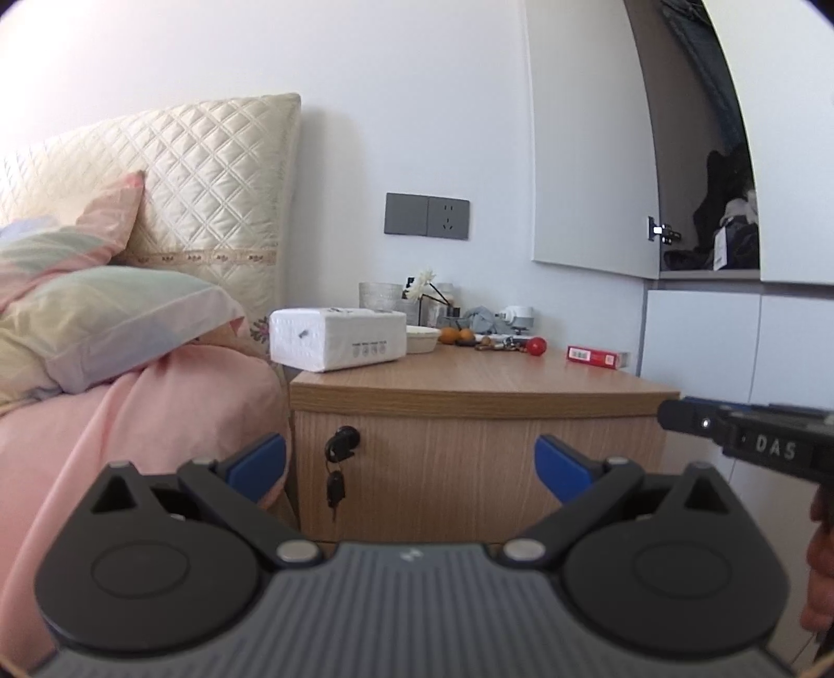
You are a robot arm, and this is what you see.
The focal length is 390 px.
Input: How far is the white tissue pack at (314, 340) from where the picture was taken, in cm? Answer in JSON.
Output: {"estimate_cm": 35.6}
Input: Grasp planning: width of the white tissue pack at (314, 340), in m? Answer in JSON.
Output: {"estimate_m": 0.058}
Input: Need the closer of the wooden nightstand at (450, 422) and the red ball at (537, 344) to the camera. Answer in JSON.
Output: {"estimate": "wooden nightstand"}
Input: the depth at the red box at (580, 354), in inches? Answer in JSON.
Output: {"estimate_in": 20.4}
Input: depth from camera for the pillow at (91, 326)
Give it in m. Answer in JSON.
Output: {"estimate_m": 0.267}
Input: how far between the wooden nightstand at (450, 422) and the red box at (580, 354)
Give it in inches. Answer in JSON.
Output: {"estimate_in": 11.0}
